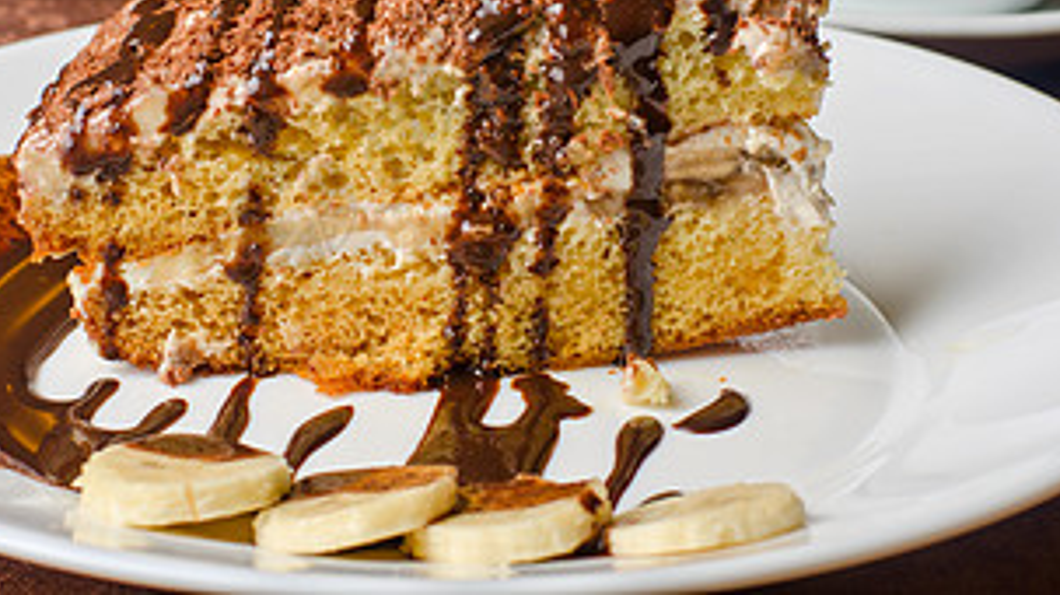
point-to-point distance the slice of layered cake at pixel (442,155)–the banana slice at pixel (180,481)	82 mm
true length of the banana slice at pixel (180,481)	30 mm
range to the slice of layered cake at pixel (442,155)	475 mm
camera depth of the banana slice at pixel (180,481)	417 mm
